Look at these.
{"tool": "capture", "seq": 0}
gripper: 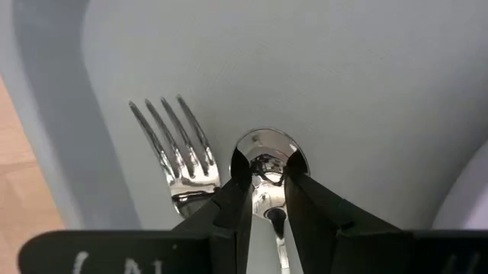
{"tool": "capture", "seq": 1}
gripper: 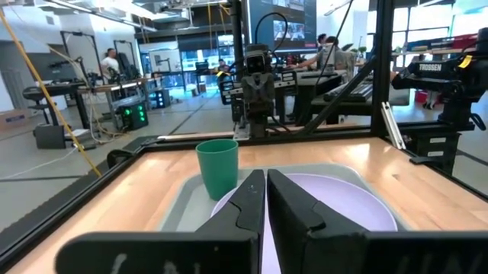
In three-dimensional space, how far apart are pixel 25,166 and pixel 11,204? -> 129 centimeters
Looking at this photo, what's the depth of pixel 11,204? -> 236 centimeters
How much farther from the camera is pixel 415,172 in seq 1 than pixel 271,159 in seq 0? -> 40 centimeters
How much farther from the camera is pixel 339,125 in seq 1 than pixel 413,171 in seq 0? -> 75 centimeters
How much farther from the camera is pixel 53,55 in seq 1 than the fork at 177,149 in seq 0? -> 399 centimeters
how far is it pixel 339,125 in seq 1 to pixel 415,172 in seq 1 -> 37 centimeters
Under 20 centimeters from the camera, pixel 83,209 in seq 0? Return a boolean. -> true
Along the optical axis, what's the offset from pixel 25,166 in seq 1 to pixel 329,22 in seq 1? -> 155 centimeters
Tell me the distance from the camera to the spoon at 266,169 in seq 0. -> 12 centimeters
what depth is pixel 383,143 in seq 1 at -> 71 centimeters
